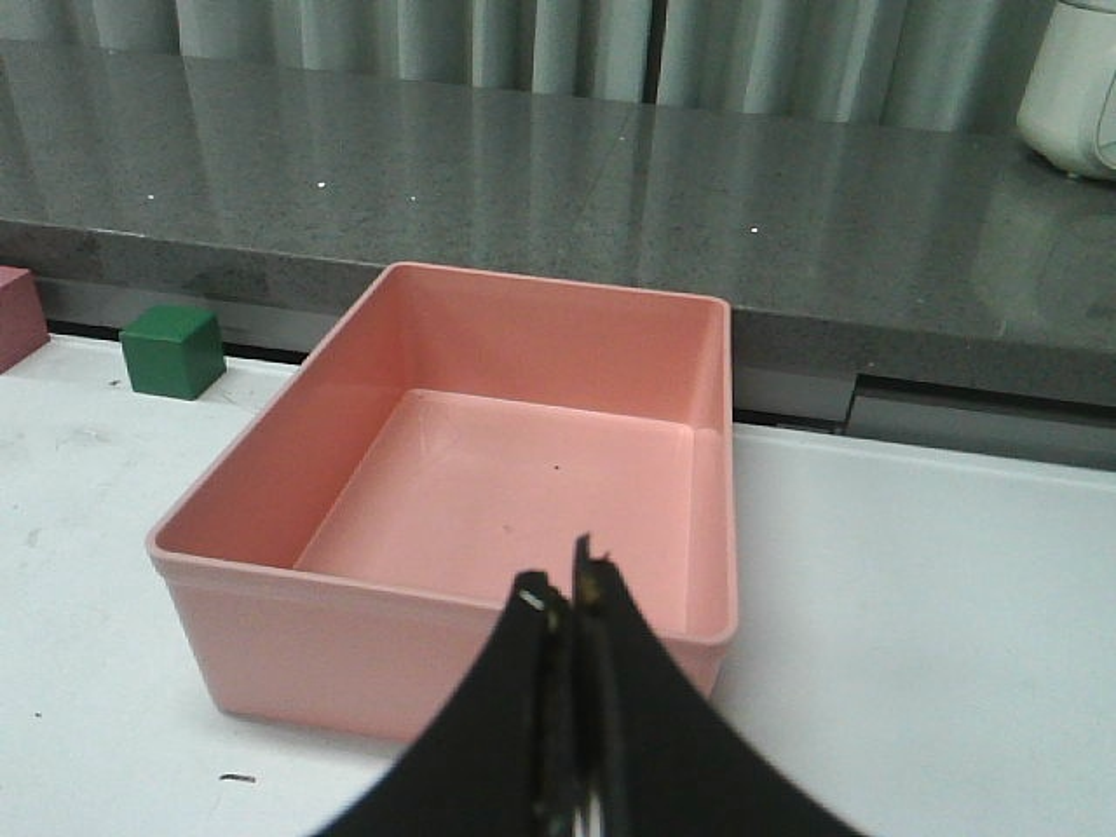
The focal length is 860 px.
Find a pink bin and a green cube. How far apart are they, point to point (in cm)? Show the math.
Pink bin: pixel (478, 419), depth ≈ 61.8 cm
Green cube: pixel (171, 347), depth ≈ 60.6 cm
Offset in the image plane ≈ 22.0 cm
Depth offset = 61.8 - 60.6 = 1.2 cm
Straight-line distance = sqrt(offset in the image plane^2 + depth offset^2) = sqrt(22.0^2 + 1.2^2) = 22.0 cm
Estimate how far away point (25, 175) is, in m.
0.74
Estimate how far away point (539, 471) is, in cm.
56.9
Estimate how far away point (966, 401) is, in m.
0.62
